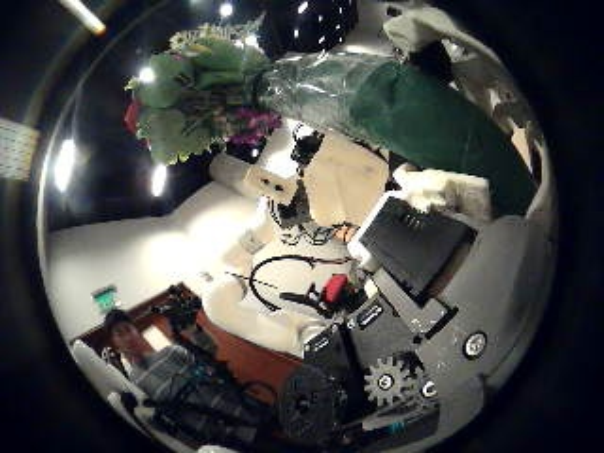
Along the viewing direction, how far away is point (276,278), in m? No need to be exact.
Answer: Point (276,278) sits about 2.34 metres away.
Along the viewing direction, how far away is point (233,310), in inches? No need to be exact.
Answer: Its depth is about 12 inches.
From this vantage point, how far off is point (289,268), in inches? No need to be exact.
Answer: Estimated at 98 inches.
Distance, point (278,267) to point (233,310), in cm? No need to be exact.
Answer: Roughly 223 centimetres in a straight line.
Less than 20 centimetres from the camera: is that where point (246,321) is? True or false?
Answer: False
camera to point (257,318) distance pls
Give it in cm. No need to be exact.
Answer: I'd say 34 centimetres.
